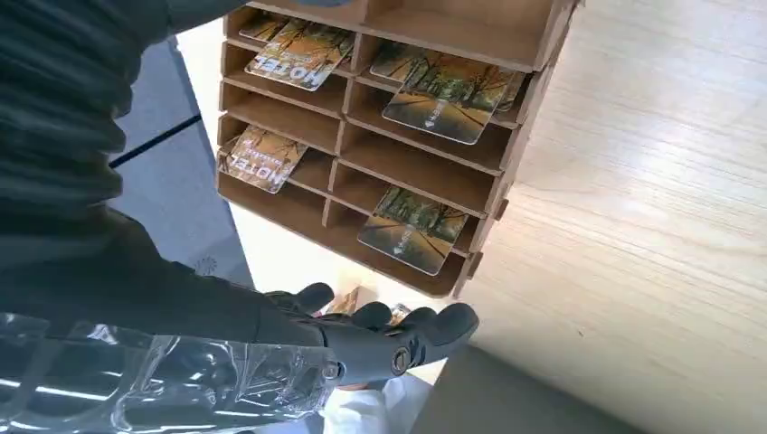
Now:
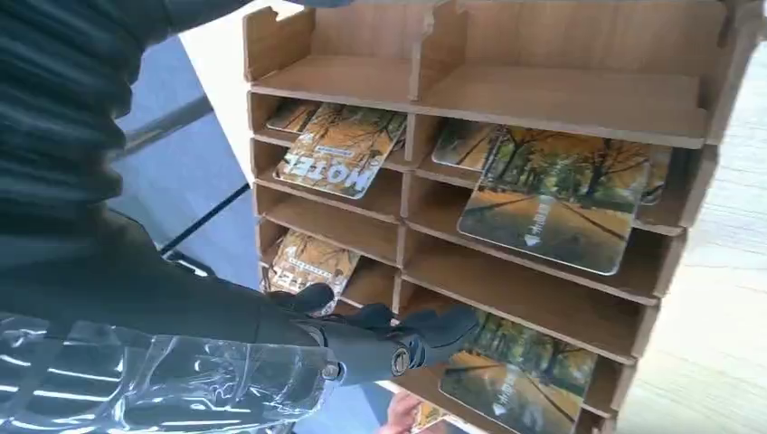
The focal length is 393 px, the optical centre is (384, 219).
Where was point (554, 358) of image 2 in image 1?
[439, 221]
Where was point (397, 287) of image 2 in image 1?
[333, 168]
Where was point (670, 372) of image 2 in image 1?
[527, 277]
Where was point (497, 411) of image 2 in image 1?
[396, 252]
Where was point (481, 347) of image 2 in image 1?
[390, 213]
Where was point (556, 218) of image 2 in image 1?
[446, 112]
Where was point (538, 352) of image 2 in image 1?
[429, 217]
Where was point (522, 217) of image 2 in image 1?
[425, 111]
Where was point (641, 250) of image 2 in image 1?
[498, 145]
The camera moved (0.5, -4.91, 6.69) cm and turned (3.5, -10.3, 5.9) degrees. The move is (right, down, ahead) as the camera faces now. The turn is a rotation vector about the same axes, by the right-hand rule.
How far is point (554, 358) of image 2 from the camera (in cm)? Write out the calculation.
In image 1: (439, 221)
Lens distortion: small
Corrected for the turn = (439, 221) rotated by (-3.5, 10.3, -5.9) degrees = (515, 236)
Parallax in y = 236 - 358 = -122 px
Pixels from centre = 236 - 219 = 17 px
Depth = (focal length · move down - pixels from centre · move ahead) / parallax = (393 · (-4.91) - 17 · 6.69) / (-122) = (-1929.63 - 113.73) / (-122) = -2043.36 / (-122) = 16.7 cm
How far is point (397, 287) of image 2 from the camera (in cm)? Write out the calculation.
In image 1: (333, 168)
Lens distortion: small
Corrected for the turn = (333, 168) rotated by (-3.5, 10.3, -5.9) degrees = (400, 194)
Parallax in y = 194 - 287 = -93 px
Pixels from centre = 194 - 219 = -25 px
Depth = (focal length · move down - pixels from centre · move ahead) / parallax = (393 · (-4.91) - (-25) · 6.69) / (-93) = (-1929.63 - (-167.25)) / (-93) = -1762.38 / (-93) = 19.0 cm
